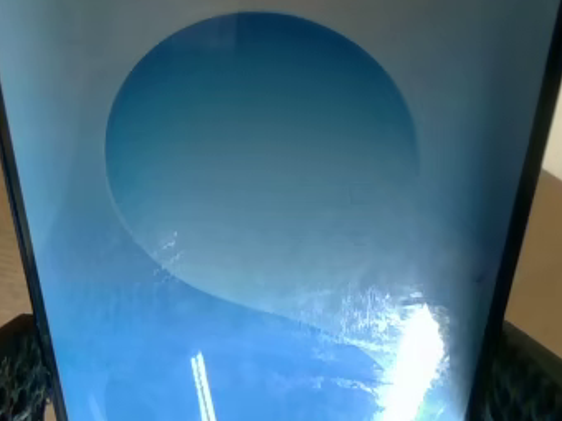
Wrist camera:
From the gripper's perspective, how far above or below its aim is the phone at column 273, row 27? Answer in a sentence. Jog 2.2in up.
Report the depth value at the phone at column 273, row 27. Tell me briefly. Maybe 2.7in.
